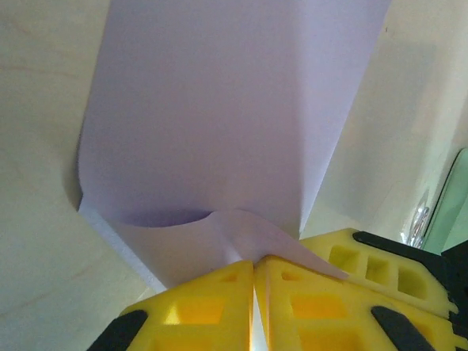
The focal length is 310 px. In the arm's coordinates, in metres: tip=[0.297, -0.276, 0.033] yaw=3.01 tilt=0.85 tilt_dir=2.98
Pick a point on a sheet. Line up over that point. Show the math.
Sheet: pixel (230, 105)
Where the gripper would land: (223, 252)
Gap right in the image ≈ 0.007 m
Gap up in the image ≈ 0.048 m
Image right, in the arm's axes = (cos(yaw), sin(yaw)) = (cos(3.01), sin(3.01)) = (-0.991, 0.131)
Image up, in the arm's axes = (-sin(yaw), cos(yaw)) = (-0.131, -0.991)
Move = gap right × image right + gap up × image up = 0.007 × (-0.991, 0.131) + 0.048 × (-0.131, -0.991) = (-0.013, -0.047) m
Target = tip + move = (0.297, -0.276) + (-0.013, -0.047) = (0.284, -0.323) m
Length of the move = √((-0.013)² + (-0.047)²) = 0.049 m
Already lined up (within 0.02 m)? 0.049 ≥ 0.02, so no
